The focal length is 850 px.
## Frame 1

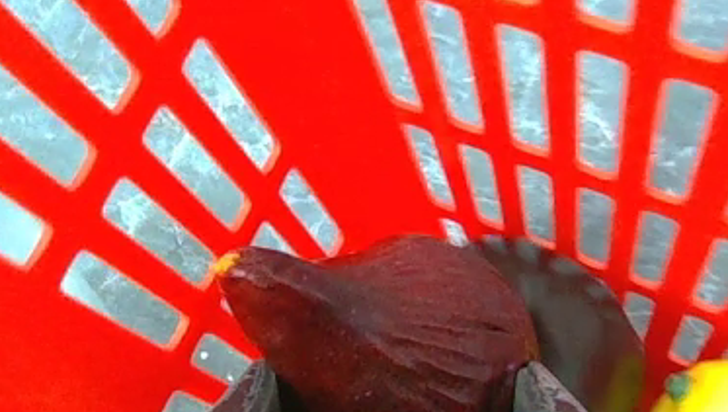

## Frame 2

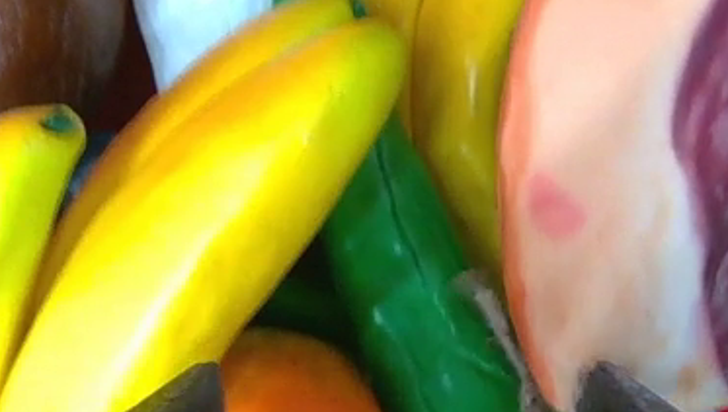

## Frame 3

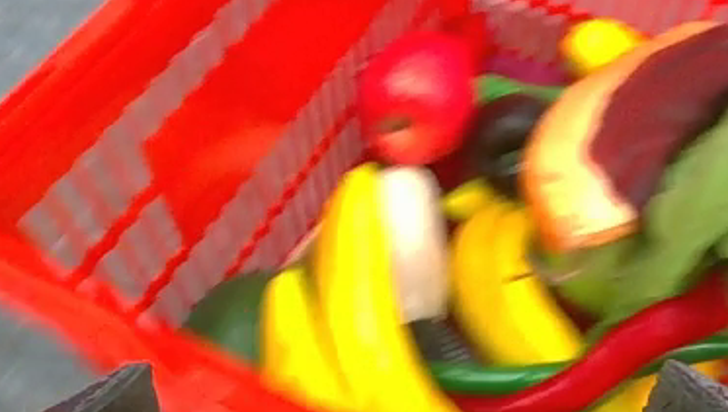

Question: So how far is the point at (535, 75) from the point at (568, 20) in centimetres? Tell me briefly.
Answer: I'd say 5.1 centimetres.

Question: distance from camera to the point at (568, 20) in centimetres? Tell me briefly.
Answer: That's 60.1 centimetres.

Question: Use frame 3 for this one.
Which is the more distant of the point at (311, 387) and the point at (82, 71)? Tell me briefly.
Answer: The point at (311, 387) sits farther back.

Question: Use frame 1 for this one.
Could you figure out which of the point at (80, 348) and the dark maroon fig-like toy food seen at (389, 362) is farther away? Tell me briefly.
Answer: the point at (80, 348)

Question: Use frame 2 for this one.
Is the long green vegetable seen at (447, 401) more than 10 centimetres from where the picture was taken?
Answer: yes

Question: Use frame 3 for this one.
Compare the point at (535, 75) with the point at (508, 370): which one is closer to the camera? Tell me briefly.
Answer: The point at (508, 370) is nearer the lens.

